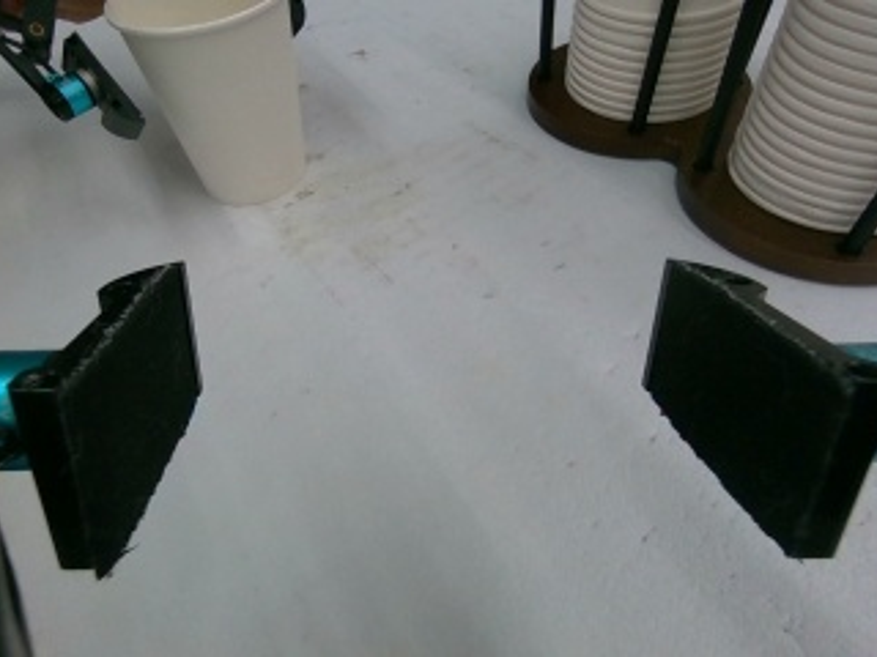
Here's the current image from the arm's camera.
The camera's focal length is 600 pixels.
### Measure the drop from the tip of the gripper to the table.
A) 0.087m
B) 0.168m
A

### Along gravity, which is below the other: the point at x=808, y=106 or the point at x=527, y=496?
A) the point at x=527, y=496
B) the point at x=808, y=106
A

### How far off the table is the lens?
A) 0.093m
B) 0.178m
B

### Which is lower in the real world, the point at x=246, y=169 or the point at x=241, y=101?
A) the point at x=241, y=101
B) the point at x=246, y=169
B

